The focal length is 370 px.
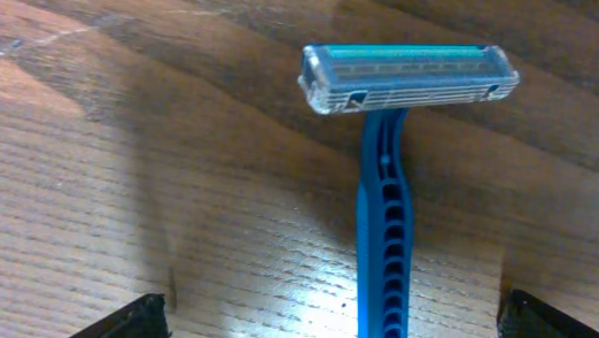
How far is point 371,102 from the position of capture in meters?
0.061

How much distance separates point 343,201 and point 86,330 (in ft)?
0.195

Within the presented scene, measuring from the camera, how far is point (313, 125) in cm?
8.7

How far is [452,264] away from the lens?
9.1 centimetres

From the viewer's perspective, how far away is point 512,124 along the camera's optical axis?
0.267ft

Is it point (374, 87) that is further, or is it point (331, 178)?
point (331, 178)

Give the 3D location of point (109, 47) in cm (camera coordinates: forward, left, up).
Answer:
(8.8, 4.3, 2.7)

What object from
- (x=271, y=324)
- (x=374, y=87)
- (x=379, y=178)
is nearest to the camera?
(x=374, y=87)

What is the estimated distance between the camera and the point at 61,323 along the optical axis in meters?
0.108

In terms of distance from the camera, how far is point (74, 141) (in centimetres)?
9.4

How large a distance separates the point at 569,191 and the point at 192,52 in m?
0.094

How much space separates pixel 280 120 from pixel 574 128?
6.7 centimetres

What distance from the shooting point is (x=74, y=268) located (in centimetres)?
10.3

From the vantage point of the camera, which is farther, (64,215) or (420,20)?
(64,215)

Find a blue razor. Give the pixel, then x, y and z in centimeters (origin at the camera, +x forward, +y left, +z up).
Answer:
(383, 237), at (8.1, -1.9, -1.5)

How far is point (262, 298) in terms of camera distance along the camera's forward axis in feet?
0.326

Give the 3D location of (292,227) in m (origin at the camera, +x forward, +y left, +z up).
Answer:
(0.094, 0.002, -0.015)

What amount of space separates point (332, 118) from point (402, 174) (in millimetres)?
20
